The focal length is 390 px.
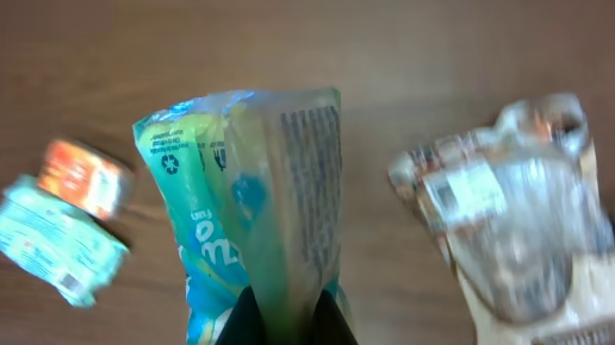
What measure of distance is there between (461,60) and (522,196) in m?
0.123

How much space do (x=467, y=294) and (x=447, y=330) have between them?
0.120 ft

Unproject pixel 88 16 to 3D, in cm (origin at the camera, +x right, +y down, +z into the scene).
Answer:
(-21.1, -15.1, 36.4)

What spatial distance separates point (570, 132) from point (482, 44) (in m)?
0.099

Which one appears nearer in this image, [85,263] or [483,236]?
[483,236]

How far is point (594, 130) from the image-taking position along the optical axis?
0.318m

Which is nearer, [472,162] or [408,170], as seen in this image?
[472,162]

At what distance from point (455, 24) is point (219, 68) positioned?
209 mm

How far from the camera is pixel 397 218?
1.115ft

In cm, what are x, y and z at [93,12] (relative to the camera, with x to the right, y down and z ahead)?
(-20.6, -15.5, 36.4)

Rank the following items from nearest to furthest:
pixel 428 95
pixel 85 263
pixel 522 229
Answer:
1. pixel 522 229
2. pixel 428 95
3. pixel 85 263

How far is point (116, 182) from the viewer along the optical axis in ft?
1.116

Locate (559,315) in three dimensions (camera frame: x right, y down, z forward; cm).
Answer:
(18.5, 10.5, 28.6)

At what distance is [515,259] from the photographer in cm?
30.5

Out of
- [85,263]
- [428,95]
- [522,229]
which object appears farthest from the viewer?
[85,263]

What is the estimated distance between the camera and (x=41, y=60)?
37.2cm

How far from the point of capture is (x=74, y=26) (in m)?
0.366

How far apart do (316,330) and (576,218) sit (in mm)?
284

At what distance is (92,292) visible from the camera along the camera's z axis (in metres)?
0.370

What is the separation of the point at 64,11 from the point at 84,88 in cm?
7.8

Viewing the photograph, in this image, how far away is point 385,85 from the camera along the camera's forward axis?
0.335 m

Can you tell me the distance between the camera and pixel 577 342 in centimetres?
28.8

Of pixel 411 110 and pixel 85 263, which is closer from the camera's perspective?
pixel 411 110
